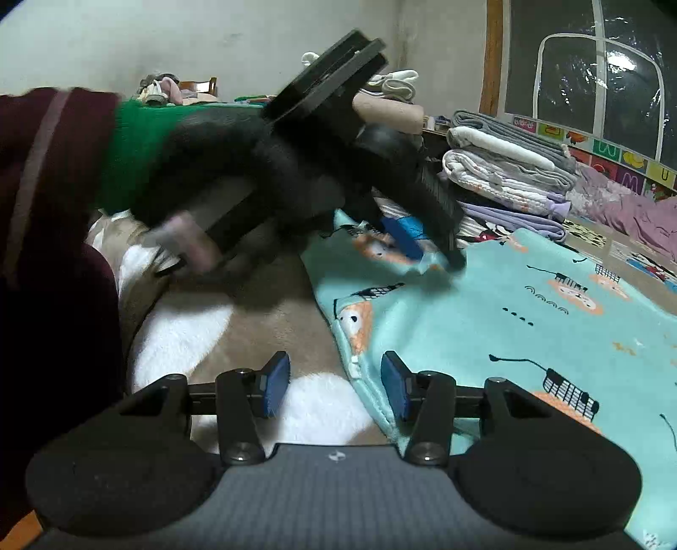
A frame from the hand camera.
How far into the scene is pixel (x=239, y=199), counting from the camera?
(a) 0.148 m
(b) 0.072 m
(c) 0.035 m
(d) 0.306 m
(a)
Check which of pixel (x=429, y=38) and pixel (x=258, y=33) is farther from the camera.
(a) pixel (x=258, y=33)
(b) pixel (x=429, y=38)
(b)
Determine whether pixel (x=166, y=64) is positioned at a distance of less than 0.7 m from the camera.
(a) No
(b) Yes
(a)
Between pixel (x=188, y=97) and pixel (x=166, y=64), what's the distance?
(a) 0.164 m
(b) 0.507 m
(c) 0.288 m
(b)
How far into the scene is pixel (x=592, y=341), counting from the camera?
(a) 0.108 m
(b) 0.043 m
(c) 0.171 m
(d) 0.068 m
(c)
